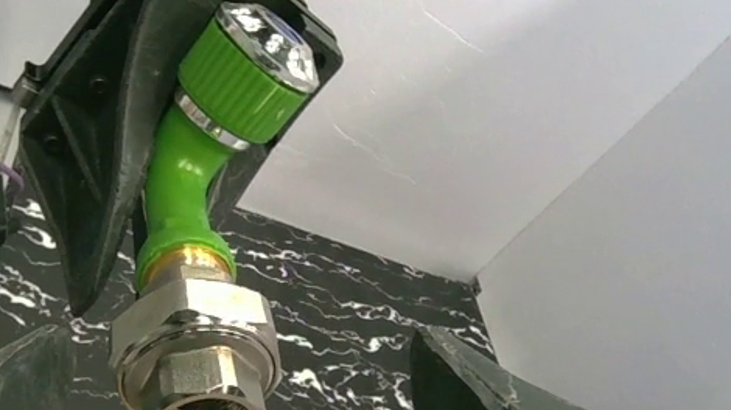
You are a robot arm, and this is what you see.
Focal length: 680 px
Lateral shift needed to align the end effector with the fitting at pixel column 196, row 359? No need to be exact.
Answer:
Probably 1 cm to the left.
